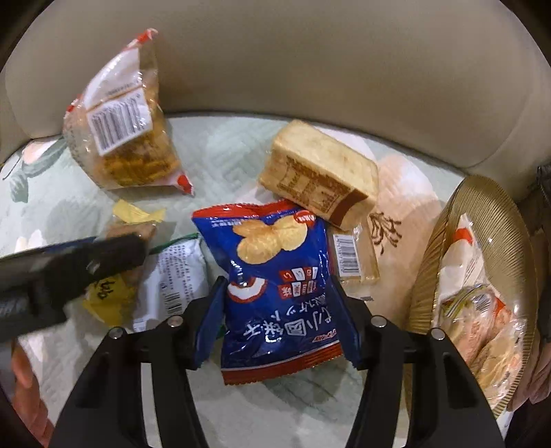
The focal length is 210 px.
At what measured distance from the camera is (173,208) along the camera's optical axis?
146mm

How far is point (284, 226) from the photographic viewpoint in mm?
123

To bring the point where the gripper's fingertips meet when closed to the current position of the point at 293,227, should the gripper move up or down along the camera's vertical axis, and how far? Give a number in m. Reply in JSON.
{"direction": "up", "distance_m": 0.036}

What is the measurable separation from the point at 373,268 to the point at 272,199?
0.297 feet

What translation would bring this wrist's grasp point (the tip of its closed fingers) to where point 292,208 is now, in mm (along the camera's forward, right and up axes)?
(5, 9, 48)

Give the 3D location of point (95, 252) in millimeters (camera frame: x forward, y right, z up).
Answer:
(71, -84, -12)

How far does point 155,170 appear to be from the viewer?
11.2 cm

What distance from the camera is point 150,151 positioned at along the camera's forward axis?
0.339ft

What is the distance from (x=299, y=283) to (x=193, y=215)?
2.77 inches

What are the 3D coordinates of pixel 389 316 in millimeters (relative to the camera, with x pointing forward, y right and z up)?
(140, 89, -71)

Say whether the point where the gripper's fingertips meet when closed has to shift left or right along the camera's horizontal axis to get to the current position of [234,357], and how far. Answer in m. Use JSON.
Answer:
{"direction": "left", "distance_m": 0.023}

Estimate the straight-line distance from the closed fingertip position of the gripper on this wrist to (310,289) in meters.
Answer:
0.02

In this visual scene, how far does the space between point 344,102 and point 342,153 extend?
7.1 centimetres

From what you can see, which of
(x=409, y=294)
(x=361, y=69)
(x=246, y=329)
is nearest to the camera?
(x=246, y=329)

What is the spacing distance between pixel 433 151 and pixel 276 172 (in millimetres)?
209

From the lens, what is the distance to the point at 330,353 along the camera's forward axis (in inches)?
4.01

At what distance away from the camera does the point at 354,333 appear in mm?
71

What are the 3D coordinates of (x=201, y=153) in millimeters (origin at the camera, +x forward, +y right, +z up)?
(157, -60, 59)

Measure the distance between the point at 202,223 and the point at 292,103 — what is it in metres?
0.13

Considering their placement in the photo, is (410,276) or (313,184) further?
(410,276)

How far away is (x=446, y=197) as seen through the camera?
0.19 metres

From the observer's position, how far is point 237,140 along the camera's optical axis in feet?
0.54

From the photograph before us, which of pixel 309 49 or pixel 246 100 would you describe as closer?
pixel 309 49

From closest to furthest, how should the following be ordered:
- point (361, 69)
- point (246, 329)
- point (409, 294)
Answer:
1. point (246, 329)
2. point (361, 69)
3. point (409, 294)

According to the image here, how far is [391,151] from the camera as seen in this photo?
187 mm

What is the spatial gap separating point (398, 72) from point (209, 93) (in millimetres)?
157

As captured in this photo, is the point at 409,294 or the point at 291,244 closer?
the point at 291,244
